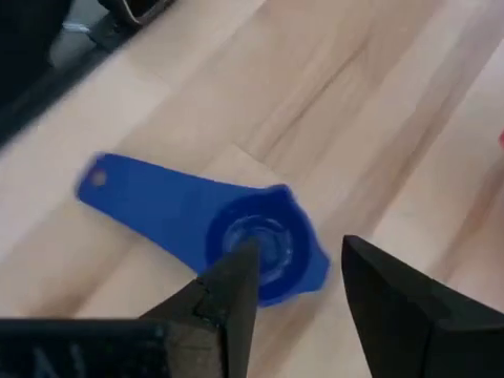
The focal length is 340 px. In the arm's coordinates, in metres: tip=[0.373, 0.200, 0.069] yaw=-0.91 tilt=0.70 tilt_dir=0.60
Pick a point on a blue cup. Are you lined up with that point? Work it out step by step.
Blue cup: at (201, 227)
Where the gripper would land if it went straight down: (283, 271)
Error right in the picture ≈ -0.039 m
Error up in the picture ≈ 0.019 m
Picture right, in the arm's axes = (cos(yaw), sin(yaw)) = (cos(-0.91), sin(-0.91)) = (0.614, -0.790)
Picture up, in the arm's axes = (-sin(yaw), cos(yaw)) = (0.790, 0.614)
Move = error right × picture right + error up × picture up = -0.039 × (0.614, -0.790) + 0.019 × (0.790, 0.614) = (-0.009, 0.042) m
Goal = tip + move = (0.373, 0.200) + (-0.009, 0.042) = (0.364, 0.242) m
Distance to move = √((-0.009)² + 0.042²) = 0.043 m
Lined up (within 0.02 m)? 0.043 ≥ 0.02, so no
